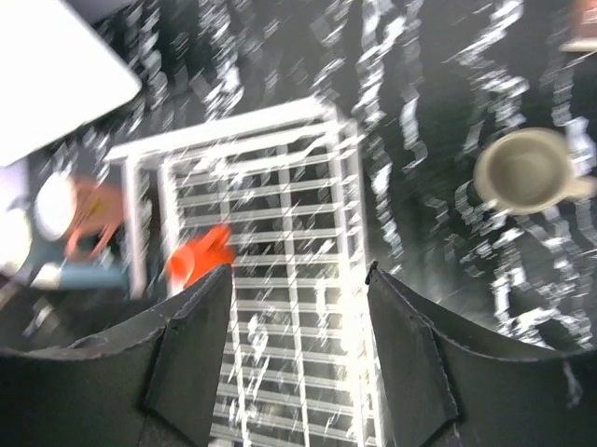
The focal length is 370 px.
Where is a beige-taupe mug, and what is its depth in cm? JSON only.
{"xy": [523, 176], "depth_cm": 32.9}
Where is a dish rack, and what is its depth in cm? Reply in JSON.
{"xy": [272, 172], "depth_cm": 46.0}
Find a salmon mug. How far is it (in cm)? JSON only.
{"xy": [76, 207], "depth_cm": 48.5}
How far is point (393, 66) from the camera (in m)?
0.39
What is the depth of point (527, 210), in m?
0.30
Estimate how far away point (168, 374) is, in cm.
8.0
